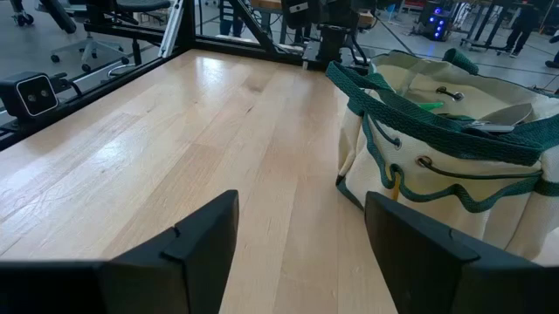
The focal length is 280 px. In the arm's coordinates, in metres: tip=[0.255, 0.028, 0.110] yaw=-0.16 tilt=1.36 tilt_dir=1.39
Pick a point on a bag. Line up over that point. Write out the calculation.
Bag: pixel (474, 177)
Spot straight below the gripper: below the image
Offset right in the image ≈ 0.113 m
Offset up in the image ≈ 0.057 m
Image right, in the arm's axes = (cos(yaw), sin(yaw)) = (cos(-0.16), sin(-0.16)) = (0.987, -0.159)
Image up, in the arm's axes = (-sin(yaw), cos(yaw)) = (0.159, 0.987)
Move = offset right · image right + offset up · image up = 0.113 · (0.987, -0.159) + 0.057 · (0.159, 0.987) = (0.121, 0.038) m
Goal = tip + move = (0.255, 0.028) + (0.121, 0.038) = (0.376, 0.066) m
Distance to move = √(0.121² + 0.038²) = 0.127 m
Already lined up (within 0.02 m)? 0.127 ≥ 0.02, so no
